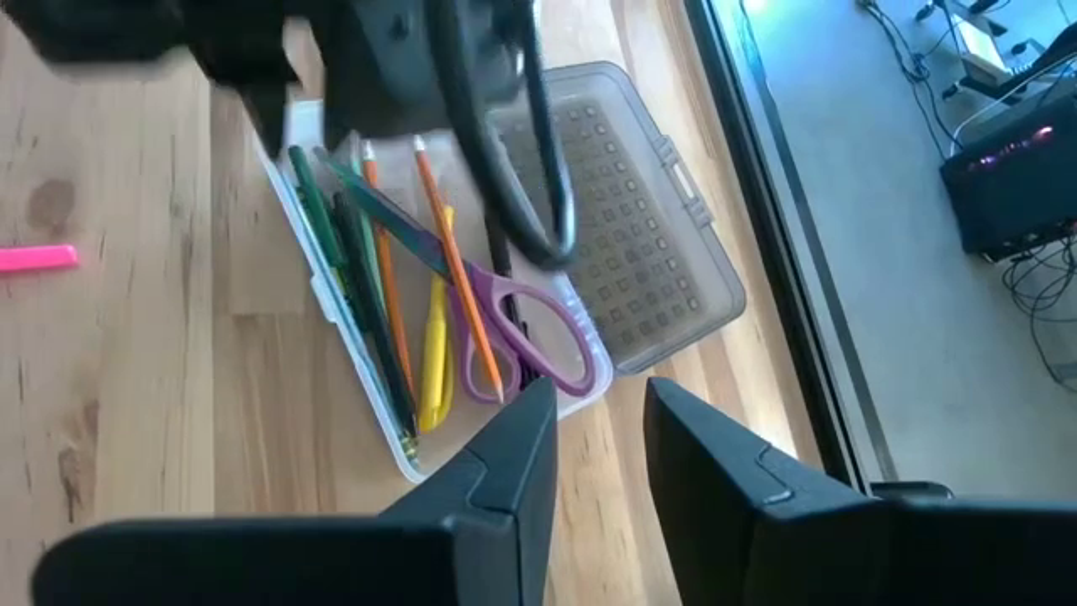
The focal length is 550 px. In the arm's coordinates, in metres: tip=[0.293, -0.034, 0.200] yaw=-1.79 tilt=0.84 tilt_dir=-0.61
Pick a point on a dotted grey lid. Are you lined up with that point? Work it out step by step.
Dotted grey lid: at (631, 202)
Where the gripper would land if it went straight down: (412, 479)
Offset right in the image ~ 0.145 m
Offset up in the image ~ 0.206 m
Image right, in the arm's axes = (cos(yaw), sin(yaw)) = (cos(-1.79), sin(-1.79)) = (-0.217, -0.976)
Image up, in the arm's axes = (-sin(yaw), cos(yaw)) = (0.976, -0.217)
Move = offset right * image right + offset up * image up = 0.145 * (-0.217, -0.976) + 0.206 * (0.976, -0.217) = (0.170, -0.186) m
Target = tip + move = (0.293, -0.034) + (0.170, -0.186) = (0.463, -0.220) m
Length of the move = sqrt(0.170**2 + (-0.186)**2) = 0.252 m
Lined up (within 0.02 m)? 0.252 >= 0.02, so no
